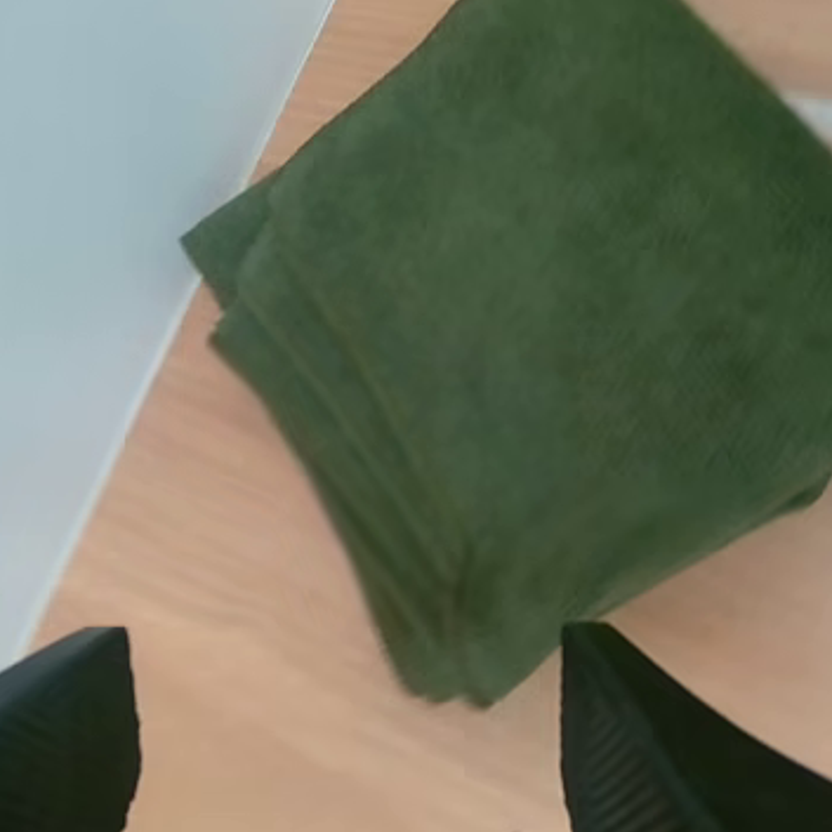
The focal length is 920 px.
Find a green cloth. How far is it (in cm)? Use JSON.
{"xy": [571, 319], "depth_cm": 27.2}
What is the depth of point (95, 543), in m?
0.344
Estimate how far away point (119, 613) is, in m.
0.332
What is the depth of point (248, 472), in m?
0.326
